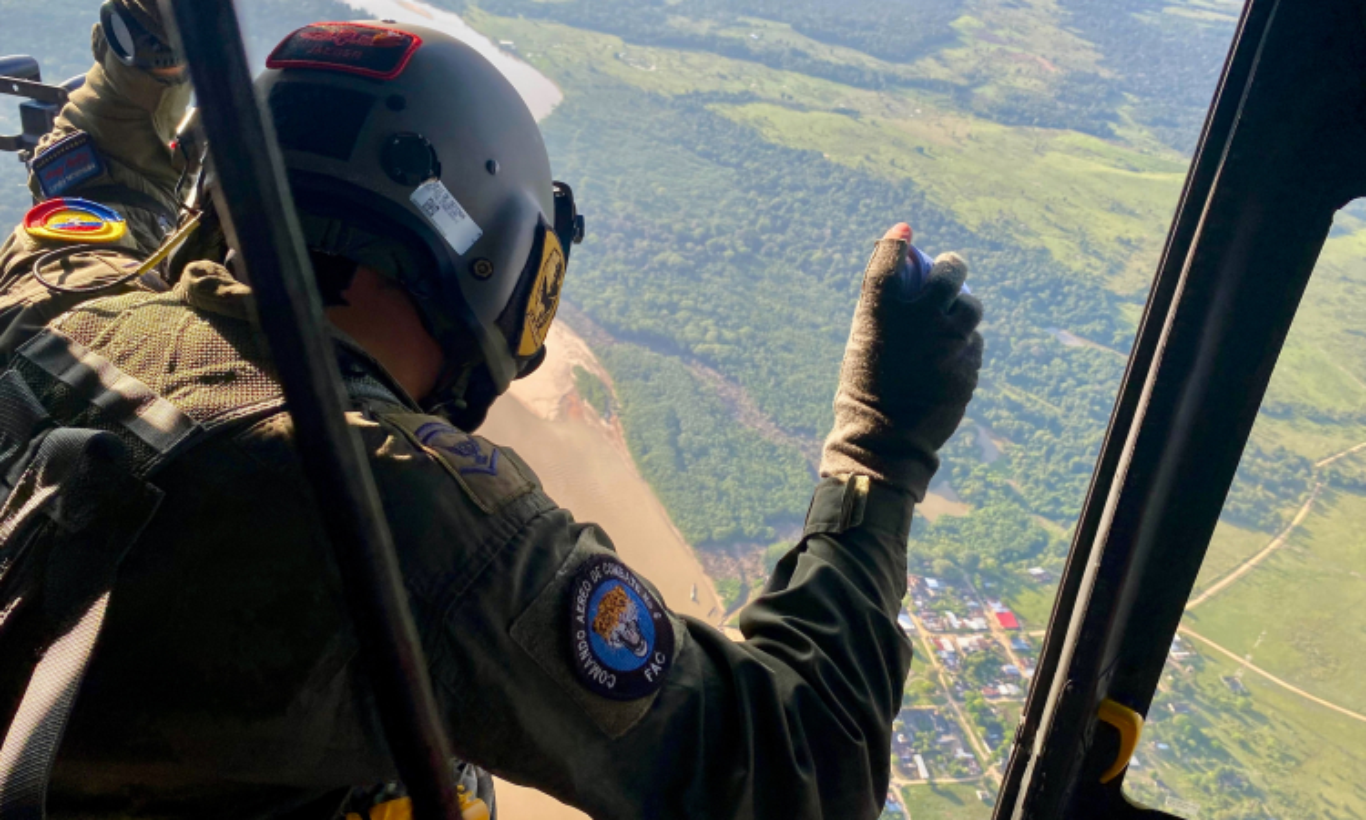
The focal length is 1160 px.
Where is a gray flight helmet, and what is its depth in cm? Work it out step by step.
Location: (425, 181)
Edge pixels: (308, 28), (541, 356)
Apparent span = sqrt((541 - 308)^2 + (356 - 28)^2) = 402 px
True span: about 27.8 cm
Distance = focal length * true span / apparent span = 1160 * 27.8 / 402 = 80.2 cm
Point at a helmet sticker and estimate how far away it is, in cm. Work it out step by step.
Location: (346, 50)
Edge pixels: (272, 51), (416, 50)
Apparent span = sqrt((416 - 272)^2 + (51 - 50)^2) = 144 px
True span: about 10.0 cm
Distance = focal length * true span / apparent span = 1160 * 10.0 / 144 = 80.6 cm
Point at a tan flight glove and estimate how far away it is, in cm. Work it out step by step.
Location: (904, 372)
Edge pixels: (882, 478), (907, 230)
Apparent span = sqrt((907 - 882)^2 + (478 - 230)^2) = 249 px
True span: about 18.5 cm
Distance = focal length * true span / apparent span = 1160 * 18.5 / 249 = 86.2 cm
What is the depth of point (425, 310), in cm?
78.7
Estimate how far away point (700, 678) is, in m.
0.689
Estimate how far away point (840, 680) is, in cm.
73.4
